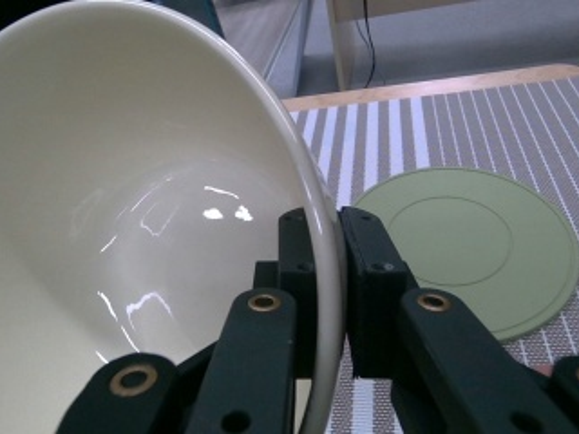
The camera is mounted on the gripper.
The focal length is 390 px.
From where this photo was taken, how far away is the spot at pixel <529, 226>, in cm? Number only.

26.9

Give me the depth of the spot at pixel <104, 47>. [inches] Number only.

4.9

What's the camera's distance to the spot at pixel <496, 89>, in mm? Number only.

396

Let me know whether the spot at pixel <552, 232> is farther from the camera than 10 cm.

yes

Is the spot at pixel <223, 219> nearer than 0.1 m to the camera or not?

no

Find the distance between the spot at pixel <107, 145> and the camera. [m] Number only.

0.171

